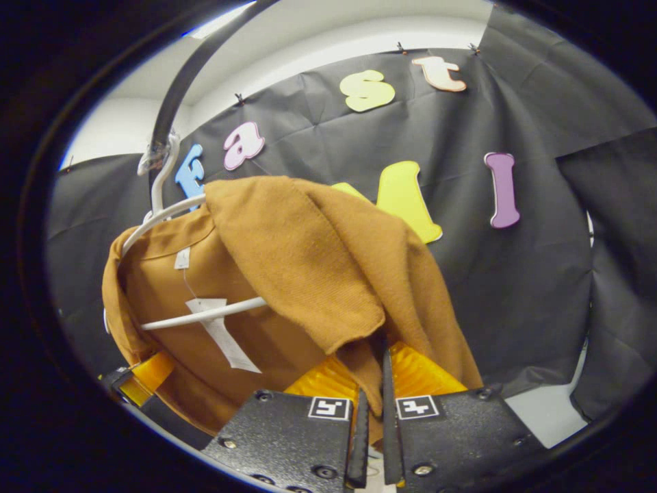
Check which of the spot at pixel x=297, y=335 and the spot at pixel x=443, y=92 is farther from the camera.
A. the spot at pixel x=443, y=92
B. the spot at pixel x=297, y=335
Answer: A
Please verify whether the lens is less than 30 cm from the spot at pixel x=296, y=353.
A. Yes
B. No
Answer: A
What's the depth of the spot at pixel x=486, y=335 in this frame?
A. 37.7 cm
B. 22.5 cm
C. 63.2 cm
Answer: C
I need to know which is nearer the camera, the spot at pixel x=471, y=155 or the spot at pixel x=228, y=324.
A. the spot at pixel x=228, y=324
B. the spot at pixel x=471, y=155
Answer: A
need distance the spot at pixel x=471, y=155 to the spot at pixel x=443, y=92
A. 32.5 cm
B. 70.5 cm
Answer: A
